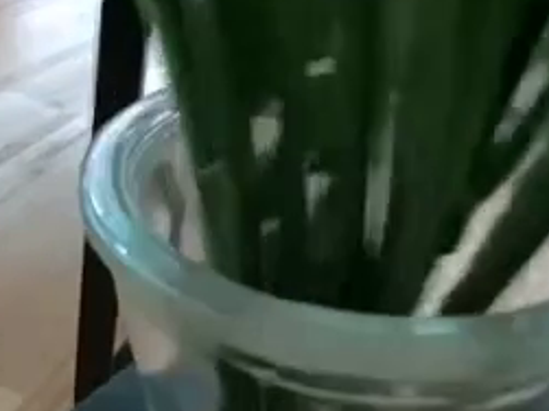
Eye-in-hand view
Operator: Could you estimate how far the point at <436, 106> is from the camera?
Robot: 5.7 cm.
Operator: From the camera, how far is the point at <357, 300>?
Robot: 6.9 cm.
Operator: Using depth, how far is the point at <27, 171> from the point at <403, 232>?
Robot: 27.7 cm.
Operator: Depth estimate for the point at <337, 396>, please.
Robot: 5.5 cm.
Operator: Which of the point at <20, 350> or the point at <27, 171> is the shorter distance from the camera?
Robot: The point at <20, 350>.
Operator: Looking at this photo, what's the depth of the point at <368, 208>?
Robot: 6.4 cm.
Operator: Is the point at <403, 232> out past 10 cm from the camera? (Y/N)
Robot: N.
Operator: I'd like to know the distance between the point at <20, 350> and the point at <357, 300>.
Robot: 18.2 cm.
